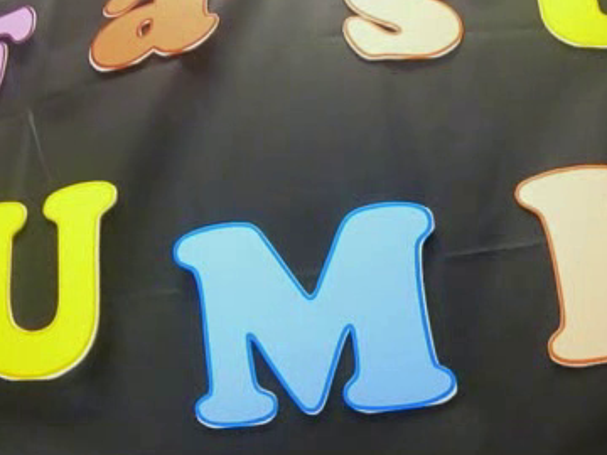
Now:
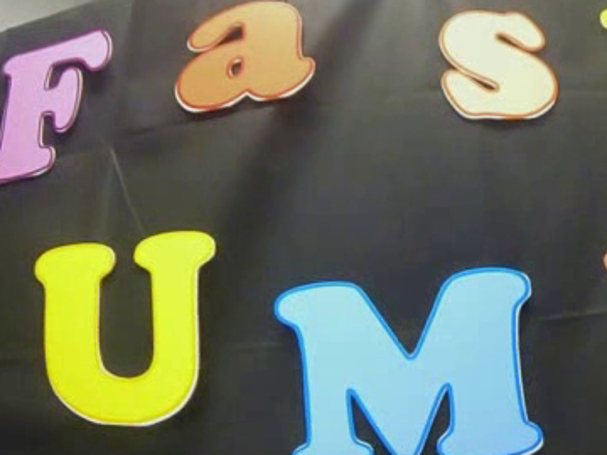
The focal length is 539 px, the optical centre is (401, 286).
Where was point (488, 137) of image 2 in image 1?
[391, 78]
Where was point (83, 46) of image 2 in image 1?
[10, 22]
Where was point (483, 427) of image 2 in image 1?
[390, 371]
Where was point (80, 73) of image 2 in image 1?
[6, 46]
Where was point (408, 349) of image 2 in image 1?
[308, 289]
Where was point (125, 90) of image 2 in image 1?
[46, 58]
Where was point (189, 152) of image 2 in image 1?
[99, 109]
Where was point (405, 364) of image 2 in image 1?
[305, 306]
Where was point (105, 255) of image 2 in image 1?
[18, 211]
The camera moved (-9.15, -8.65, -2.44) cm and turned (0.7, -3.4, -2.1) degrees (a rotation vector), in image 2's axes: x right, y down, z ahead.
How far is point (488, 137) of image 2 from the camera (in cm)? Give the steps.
Same point in image 1: (391, 78)
Lens distortion: too large to triangulate
Depth: about 76.9 cm
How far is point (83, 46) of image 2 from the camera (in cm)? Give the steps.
Same point in image 1: (10, 22)
Lens distortion: too large to triangulate
Depth: about 75.6 cm
